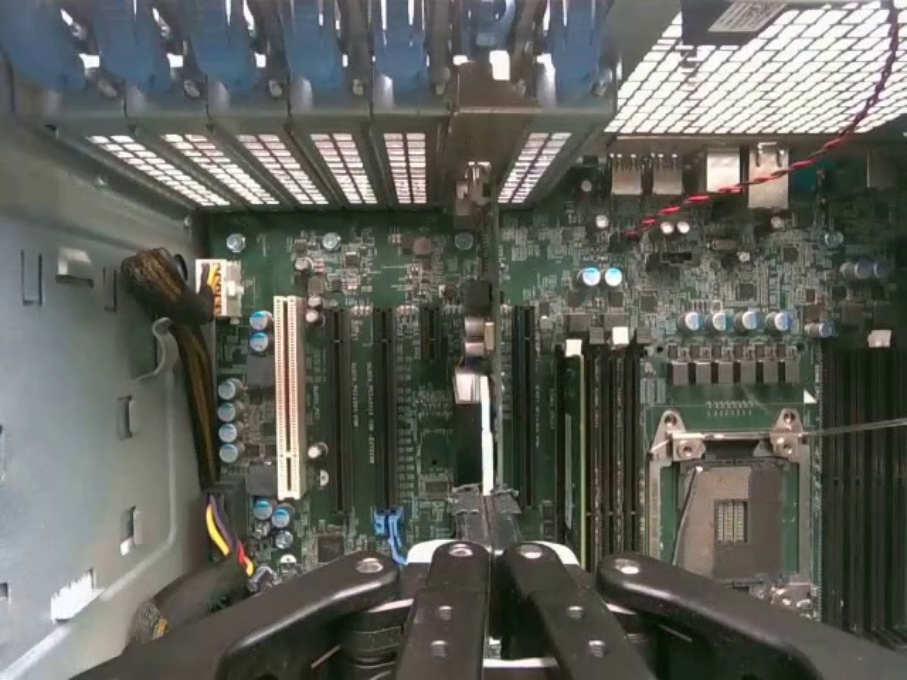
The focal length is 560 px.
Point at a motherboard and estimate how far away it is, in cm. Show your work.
Position in the image: (649, 357)
Edge pixels: (219, 375), (822, 389)
Apparent size = √((822 − 219)² + (389 − 375)²) = 603 px
True size ≈ 27.5 cm
Depth = focal length × true size / apparent size = 560 × 27.5 / 603 = 25.5 cm
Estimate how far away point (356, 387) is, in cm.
24.7
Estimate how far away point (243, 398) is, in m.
0.24
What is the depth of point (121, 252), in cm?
18.5
